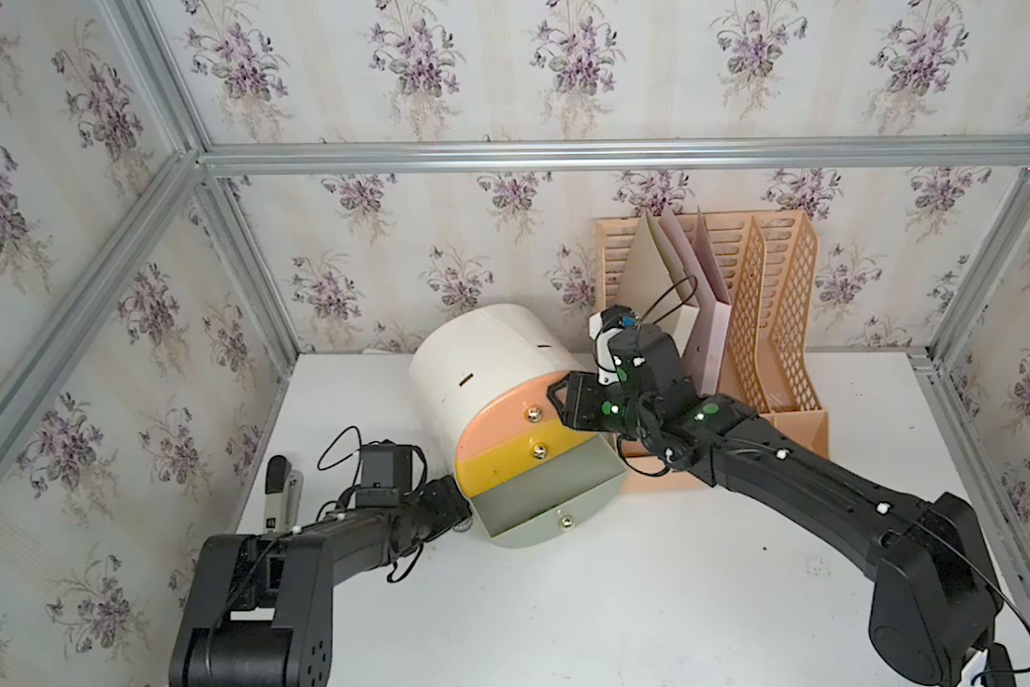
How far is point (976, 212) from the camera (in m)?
1.066
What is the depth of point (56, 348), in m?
0.690
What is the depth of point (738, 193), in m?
1.056
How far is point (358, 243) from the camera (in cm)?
110.7
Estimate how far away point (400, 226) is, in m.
1.087
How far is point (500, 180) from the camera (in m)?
1.035
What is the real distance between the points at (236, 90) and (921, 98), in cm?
93.0
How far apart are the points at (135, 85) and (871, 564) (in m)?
0.998
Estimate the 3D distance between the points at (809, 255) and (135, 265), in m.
0.897
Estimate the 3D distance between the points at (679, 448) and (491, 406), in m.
0.281
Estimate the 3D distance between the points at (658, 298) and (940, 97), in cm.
47.0
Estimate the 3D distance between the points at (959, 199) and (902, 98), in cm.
20.5
